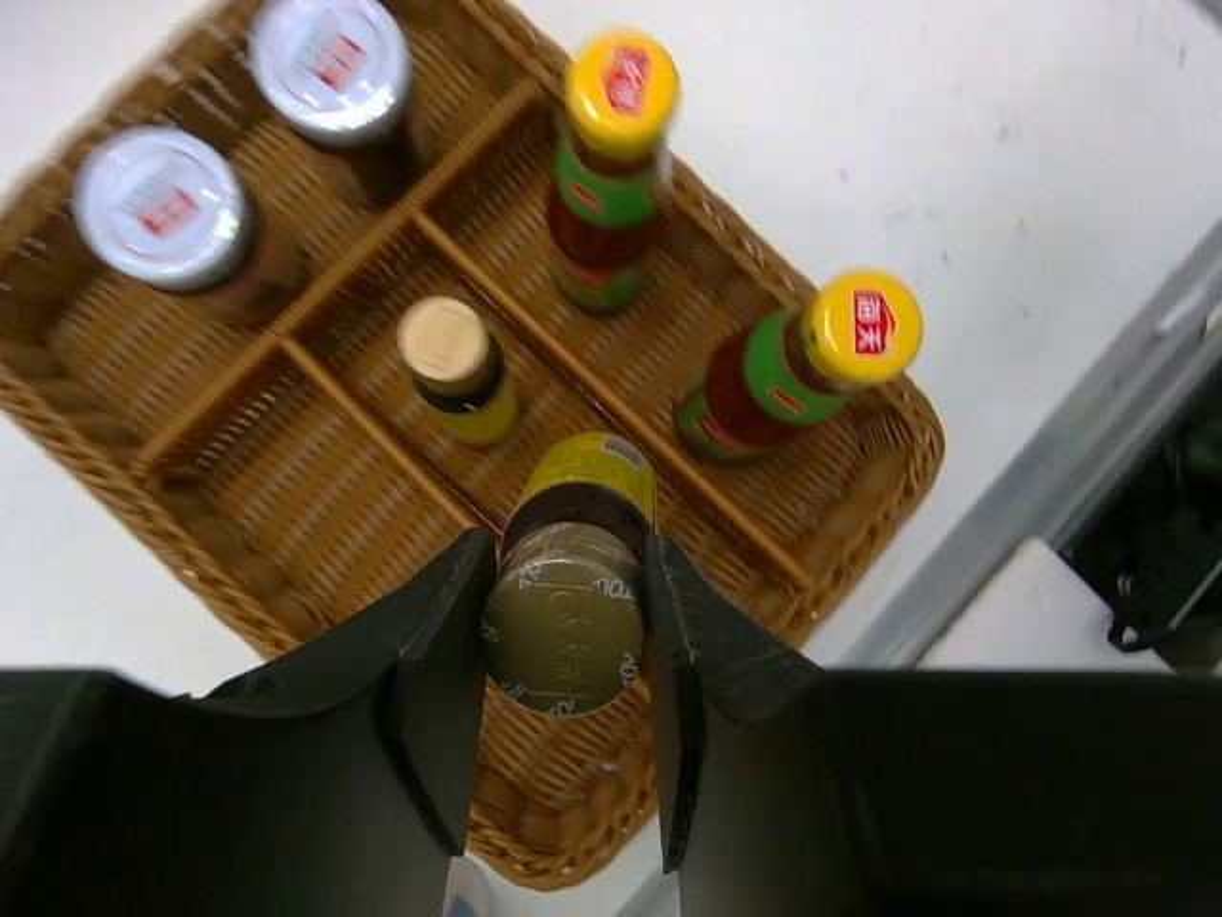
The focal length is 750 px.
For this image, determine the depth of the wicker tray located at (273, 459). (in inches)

Roughly 15.1 in from the viewpoint.

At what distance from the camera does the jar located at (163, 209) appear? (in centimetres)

It's about 29.5 cm away.

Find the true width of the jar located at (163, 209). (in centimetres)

Close to 5.8 cm.

